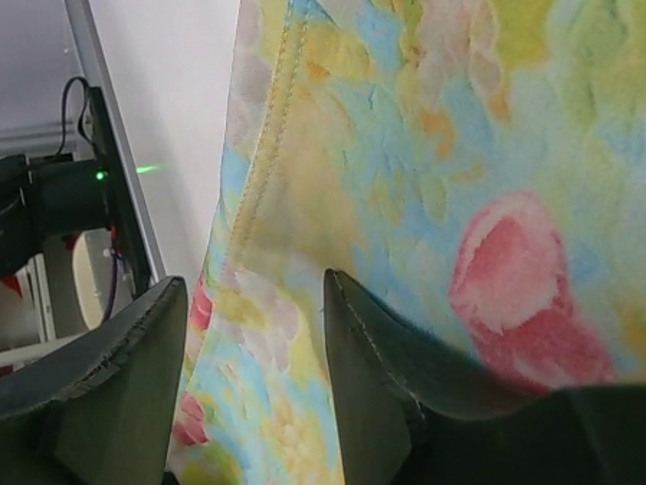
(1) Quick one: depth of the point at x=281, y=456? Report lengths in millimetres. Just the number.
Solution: 190
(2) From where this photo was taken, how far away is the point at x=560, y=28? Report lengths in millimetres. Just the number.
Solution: 73
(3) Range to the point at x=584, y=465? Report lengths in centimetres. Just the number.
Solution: 3.7
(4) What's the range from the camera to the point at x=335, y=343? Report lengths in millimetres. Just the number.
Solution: 127
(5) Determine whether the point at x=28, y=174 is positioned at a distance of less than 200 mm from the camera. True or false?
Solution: False.
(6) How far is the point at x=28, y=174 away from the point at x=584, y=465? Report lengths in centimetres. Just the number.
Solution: 47.1
